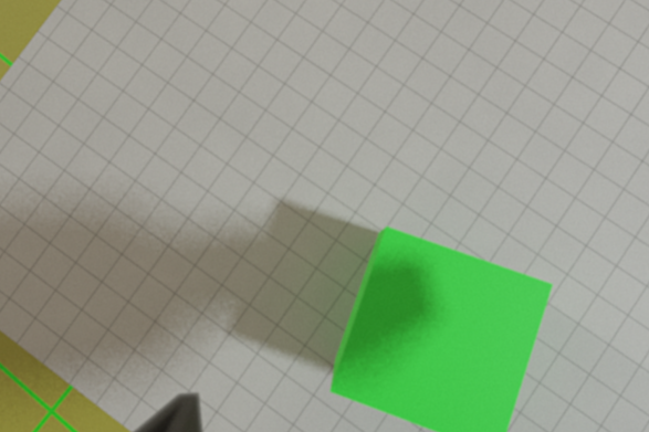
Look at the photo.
Prompt: Is the cube beyond where the jaws end up after a 4 centimeters advance along their pointing direction? (yes/no)
Response: Yes.

Prompt: How far is the surface at (513, 12) from the fingertips, broken down into sideways, up-down and forward-back (cm)? Number only. Positive means left and down and forward.
Response: -4, -7, 15

